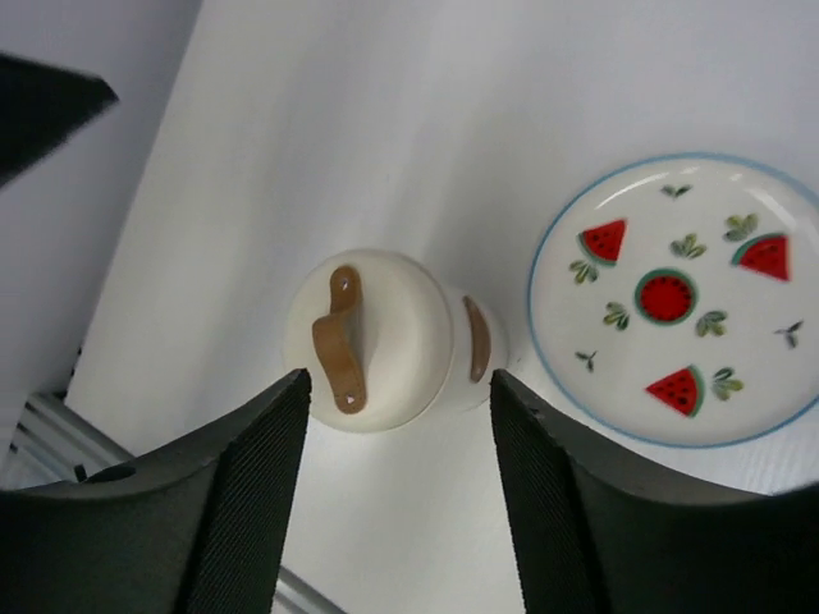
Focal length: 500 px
Query: Find the true width of the lid at (388, 339).
Result: 10cm
Query: How far does the brown strap at (334, 331) lie from the point of view of this shot?
Result: 26cm
Query: Depth estimate for the lid at (388, 339), please.
Result: 27cm
Query: Judging from the image, how far is the brown strap at (334, 331) from the lid at (388, 339)?
Result: 3cm
